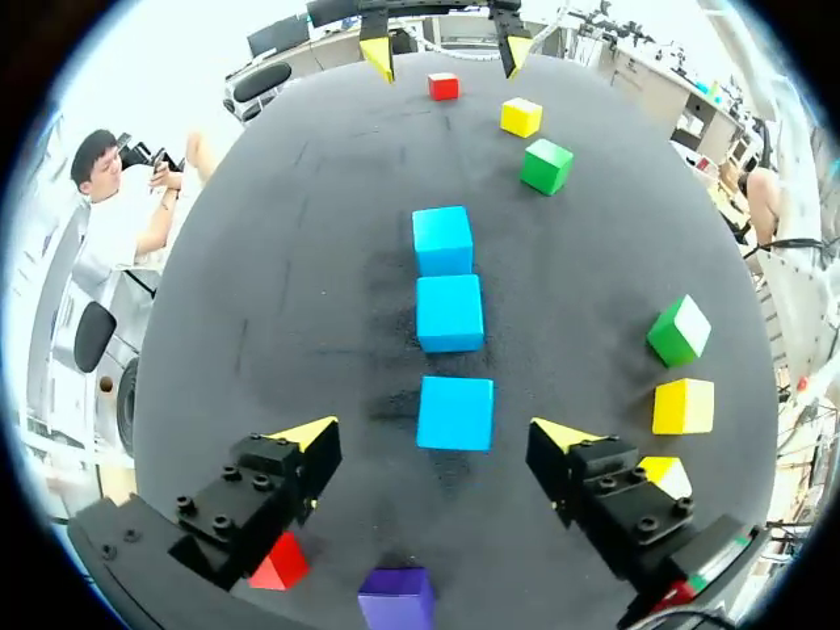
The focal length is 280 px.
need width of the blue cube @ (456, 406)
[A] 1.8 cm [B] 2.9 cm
[B]
